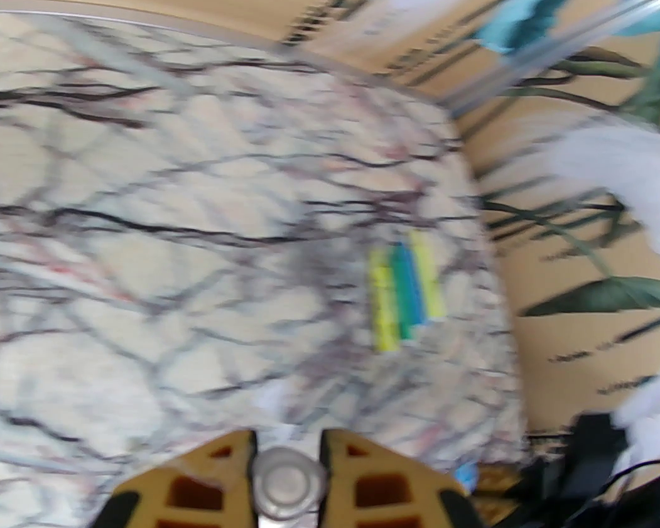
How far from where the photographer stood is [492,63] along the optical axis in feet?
2.187

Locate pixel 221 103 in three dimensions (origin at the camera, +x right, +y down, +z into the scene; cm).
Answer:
(-10.5, -15.8, 38.2)

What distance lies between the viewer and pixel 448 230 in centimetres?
61.8

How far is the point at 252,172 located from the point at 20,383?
0.277 meters

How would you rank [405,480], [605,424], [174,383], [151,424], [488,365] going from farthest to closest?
[488,365], [174,383], [151,424], [605,424], [405,480]

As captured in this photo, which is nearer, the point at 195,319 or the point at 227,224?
the point at 195,319

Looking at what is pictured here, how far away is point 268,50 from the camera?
456 mm

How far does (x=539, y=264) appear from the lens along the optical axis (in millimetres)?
707

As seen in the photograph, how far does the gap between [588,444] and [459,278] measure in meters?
0.427

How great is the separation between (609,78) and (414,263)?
51.9 cm

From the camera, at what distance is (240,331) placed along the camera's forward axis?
33.8cm

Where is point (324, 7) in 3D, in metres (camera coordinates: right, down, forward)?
(0.000, -0.310, 0.440)

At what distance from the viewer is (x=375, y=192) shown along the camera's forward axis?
1.687ft

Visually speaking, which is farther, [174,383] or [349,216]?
[349,216]

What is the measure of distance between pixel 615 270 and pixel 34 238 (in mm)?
799

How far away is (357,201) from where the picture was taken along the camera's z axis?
0.483 meters

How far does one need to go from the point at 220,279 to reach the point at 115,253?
90 mm

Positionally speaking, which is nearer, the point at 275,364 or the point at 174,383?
the point at 174,383

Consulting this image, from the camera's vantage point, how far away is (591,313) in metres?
0.638

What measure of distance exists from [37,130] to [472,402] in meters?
0.614

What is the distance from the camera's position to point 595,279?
0.628 meters

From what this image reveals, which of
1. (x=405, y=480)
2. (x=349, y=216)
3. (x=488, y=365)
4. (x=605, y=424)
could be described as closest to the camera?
(x=405, y=480)

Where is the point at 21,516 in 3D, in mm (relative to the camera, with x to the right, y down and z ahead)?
(-198, 176, 176)
